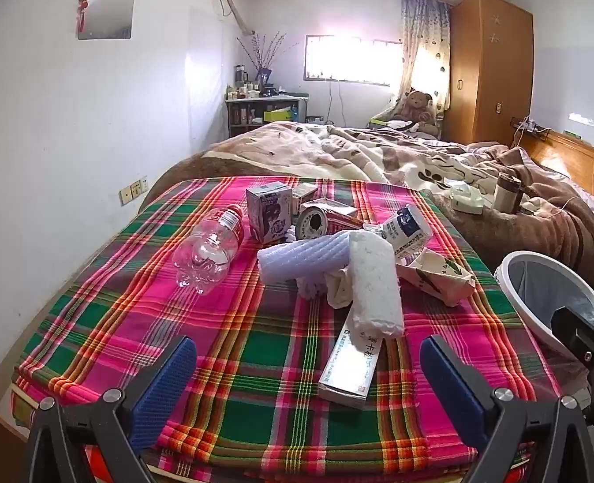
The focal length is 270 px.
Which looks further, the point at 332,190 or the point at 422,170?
the point at 422,170

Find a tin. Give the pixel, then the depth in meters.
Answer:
[312,223], 0.285 meters

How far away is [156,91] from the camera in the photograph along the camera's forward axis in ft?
4.397

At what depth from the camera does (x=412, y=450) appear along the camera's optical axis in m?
0.127

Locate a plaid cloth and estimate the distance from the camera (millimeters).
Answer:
[106,302], 255 millimeters

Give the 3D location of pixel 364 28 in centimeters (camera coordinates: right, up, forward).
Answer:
(64.1, 216.7, 205.3)

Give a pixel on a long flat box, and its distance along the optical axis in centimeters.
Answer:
(350, 361), 18.3 centimeters

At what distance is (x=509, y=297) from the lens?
0.268m

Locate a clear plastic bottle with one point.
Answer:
[208,249]

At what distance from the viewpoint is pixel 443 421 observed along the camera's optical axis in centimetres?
14.7

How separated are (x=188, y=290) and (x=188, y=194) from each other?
11.52 inches

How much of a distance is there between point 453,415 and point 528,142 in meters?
2.240

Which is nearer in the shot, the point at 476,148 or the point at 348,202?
the point at 348,202

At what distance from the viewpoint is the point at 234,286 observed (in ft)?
0.956

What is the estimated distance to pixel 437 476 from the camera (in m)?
0.111

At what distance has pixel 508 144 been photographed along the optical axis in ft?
5.319

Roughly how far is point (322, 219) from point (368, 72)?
8.981 feet

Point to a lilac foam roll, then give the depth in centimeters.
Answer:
(301, 258), 24.0 centimeters

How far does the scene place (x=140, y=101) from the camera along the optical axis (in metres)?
1.234

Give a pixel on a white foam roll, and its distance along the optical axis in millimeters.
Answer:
(377, 284), 213 millimeters

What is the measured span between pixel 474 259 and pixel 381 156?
0.735 m

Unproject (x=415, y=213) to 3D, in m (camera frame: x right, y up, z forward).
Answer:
(0.134, 0.033, 0.288)

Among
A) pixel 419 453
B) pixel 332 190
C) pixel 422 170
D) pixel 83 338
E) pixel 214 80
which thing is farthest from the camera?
pixel 214 80
